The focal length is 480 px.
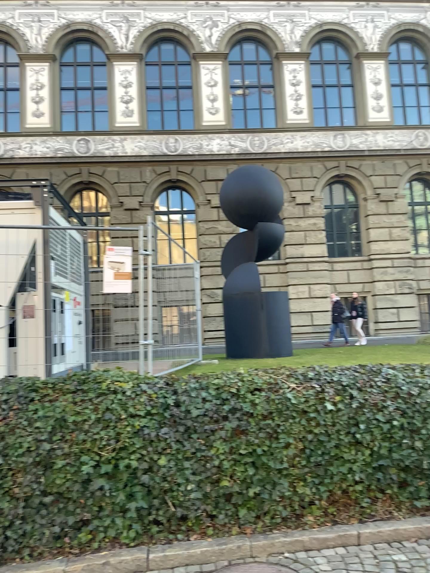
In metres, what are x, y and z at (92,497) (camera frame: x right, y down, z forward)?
(-0.95, 1.68, 3.69)

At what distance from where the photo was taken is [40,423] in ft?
12.4

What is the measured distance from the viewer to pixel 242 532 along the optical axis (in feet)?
12.1

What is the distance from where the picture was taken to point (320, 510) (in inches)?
152

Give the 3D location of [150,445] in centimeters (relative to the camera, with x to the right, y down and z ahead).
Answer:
(-51, 131, 377)

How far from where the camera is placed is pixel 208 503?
12.4ft

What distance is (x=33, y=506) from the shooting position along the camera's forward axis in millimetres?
3637

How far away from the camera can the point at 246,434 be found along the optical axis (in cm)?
384

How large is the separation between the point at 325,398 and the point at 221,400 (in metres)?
0.86

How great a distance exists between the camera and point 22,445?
3674 millimetres

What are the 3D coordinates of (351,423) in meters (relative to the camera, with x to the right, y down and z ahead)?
(1.14, 1.18, 3.94)

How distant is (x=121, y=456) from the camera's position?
12.3 ft

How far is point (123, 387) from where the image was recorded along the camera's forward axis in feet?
13.1

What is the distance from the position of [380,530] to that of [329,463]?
0.59 meters

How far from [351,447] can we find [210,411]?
3.92 ft
